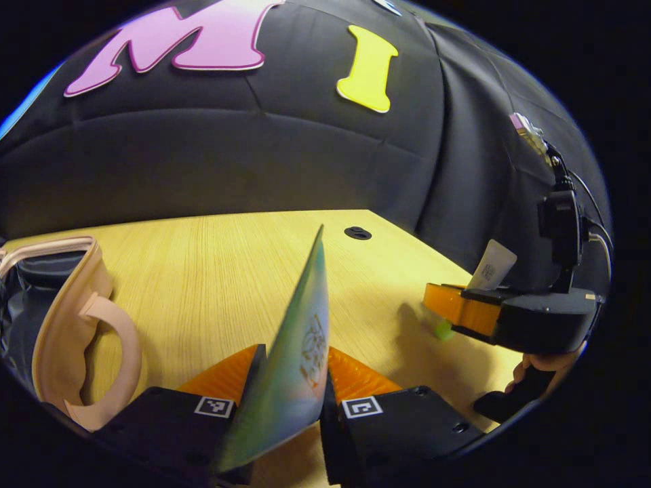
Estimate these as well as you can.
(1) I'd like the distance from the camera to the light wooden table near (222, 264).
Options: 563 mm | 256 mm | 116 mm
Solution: 256 mm
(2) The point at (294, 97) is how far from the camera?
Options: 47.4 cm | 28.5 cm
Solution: 28.5 cm
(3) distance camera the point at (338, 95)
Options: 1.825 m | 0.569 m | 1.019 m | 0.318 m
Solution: 0.318 m
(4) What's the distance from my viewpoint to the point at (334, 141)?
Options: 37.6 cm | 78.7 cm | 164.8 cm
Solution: 37.6 cm
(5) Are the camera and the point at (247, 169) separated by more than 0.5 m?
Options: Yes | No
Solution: No
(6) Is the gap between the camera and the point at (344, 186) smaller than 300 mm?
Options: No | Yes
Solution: No
